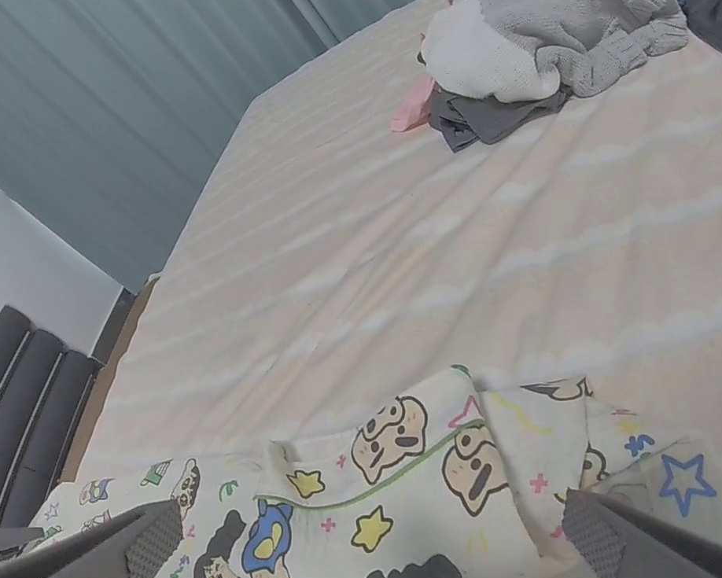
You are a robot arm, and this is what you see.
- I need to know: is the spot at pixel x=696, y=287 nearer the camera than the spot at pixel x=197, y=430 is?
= yes
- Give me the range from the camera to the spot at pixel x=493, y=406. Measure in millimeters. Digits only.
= 186
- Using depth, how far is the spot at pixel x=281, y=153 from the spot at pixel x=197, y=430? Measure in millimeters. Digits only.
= 503
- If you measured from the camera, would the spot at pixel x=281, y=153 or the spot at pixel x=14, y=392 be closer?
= spot at pixel x=281, y=153
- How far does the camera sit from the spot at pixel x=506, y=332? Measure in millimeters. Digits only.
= 233
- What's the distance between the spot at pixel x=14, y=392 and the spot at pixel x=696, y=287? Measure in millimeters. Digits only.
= 2074
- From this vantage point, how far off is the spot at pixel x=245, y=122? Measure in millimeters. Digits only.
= 1073
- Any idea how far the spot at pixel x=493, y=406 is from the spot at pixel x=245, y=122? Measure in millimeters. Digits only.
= 1099
